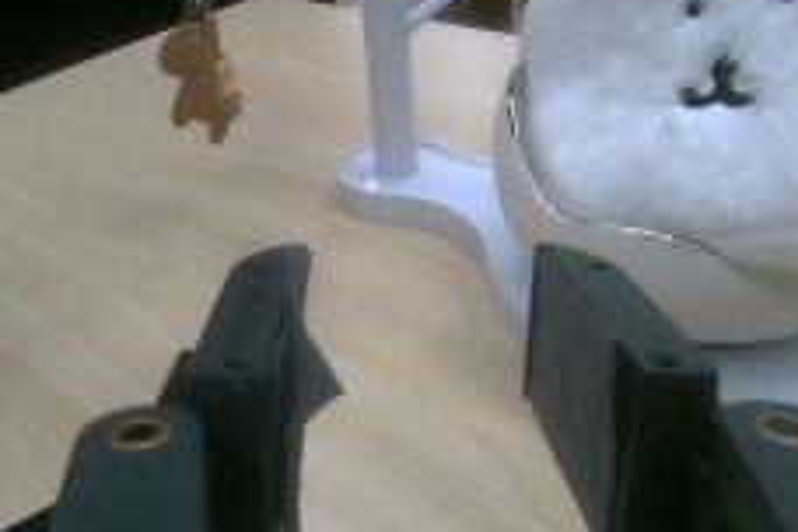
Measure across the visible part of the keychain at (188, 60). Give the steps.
Actual size ~ 2.5 cm
Endpoints: (163, 66), (221, 54)
Size in pixels = sqrt((221 - 163)**2 + (66 - 54)**2) = 59 px
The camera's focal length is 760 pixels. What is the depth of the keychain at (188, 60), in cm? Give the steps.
Distance = focal length * actual size / size in pixels = 760 * 2.5 / 59 = 32.2 cm
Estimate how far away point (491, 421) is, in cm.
24.8
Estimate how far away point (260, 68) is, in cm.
52.5
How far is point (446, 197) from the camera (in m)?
0.336
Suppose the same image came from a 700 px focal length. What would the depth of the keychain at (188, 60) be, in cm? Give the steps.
Distance = focal length * actual size / size in pixels = 700 * 2.5 / 59 = 29.7 cm
